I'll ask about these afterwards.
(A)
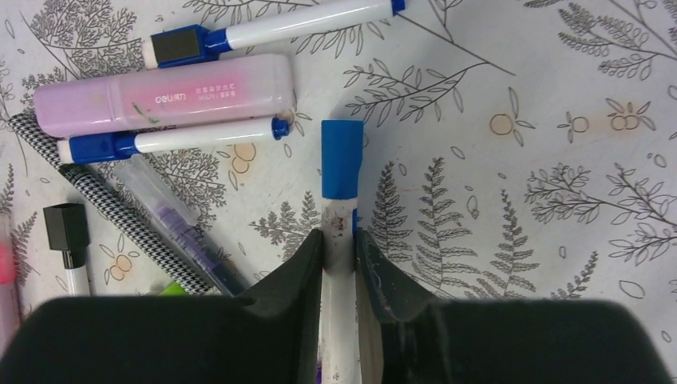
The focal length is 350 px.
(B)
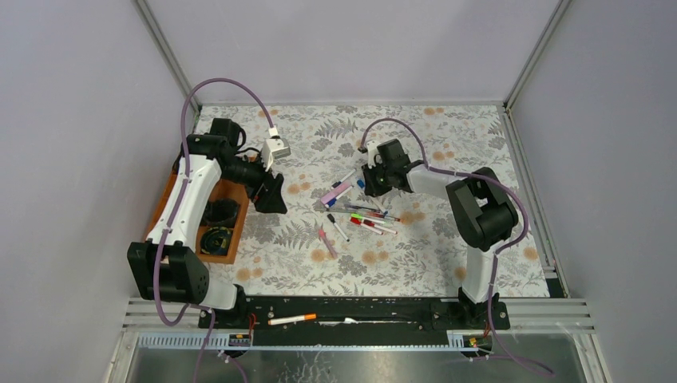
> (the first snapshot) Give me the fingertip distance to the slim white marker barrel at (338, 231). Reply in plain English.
The fingertips are 1.1 centimeters from the slim white marker barrel at (338, 231).
